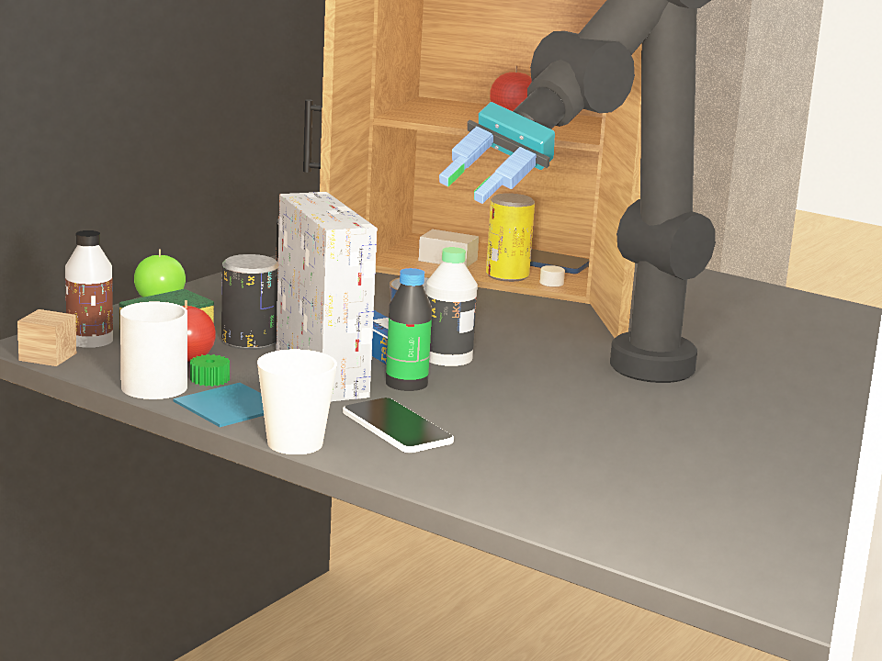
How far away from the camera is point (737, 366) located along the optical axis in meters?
2.059

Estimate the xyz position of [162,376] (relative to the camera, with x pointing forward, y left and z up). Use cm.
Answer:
(183.2, 32.9, -5.5)

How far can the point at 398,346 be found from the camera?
1893 mm

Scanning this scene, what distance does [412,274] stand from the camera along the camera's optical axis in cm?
187.4

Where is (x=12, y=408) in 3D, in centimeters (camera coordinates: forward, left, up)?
(233.2, 64.4, -11.7)

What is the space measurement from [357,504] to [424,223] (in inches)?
38.13

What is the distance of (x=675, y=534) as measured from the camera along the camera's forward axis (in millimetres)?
1570

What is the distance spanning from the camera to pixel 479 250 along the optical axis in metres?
2.489

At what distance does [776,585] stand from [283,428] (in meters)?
0.554

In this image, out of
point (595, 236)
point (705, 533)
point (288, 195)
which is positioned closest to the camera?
point (705, 533)

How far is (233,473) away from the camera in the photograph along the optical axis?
281.8cm

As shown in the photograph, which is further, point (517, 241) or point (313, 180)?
point (313, 180)

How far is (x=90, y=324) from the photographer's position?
198.3cm

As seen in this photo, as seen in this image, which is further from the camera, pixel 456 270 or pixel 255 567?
pixel 255 567

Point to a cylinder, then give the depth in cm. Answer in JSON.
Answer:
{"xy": [552, 275], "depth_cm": 231.4}

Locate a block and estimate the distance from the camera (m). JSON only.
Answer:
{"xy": [47, 337], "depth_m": 1.914}

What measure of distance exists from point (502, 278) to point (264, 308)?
461mm

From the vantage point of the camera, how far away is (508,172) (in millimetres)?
1736

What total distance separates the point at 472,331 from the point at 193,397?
15.01 inches
